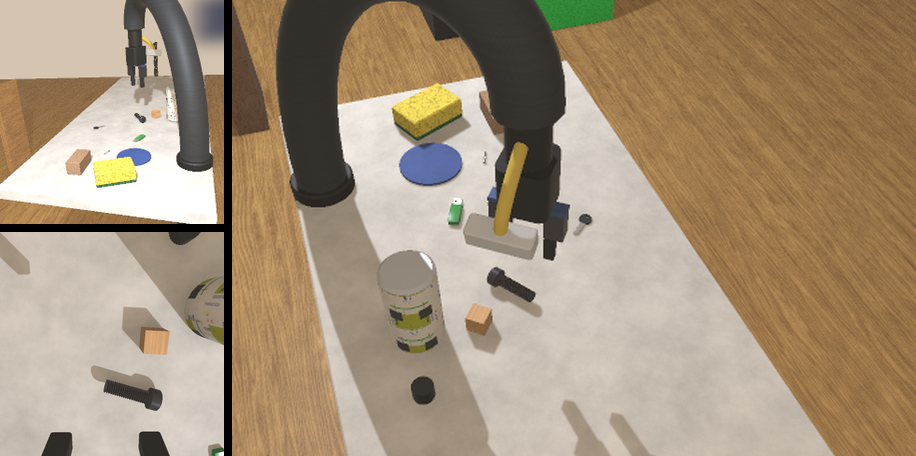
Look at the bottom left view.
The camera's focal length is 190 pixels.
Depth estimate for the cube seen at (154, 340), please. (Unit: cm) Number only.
20.0
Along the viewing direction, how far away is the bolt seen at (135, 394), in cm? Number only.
22.1
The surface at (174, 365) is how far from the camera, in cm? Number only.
23.4
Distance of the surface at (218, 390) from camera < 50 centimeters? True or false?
true
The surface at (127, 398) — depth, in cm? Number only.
22.2
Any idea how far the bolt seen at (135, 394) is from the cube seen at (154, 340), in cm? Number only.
6.6
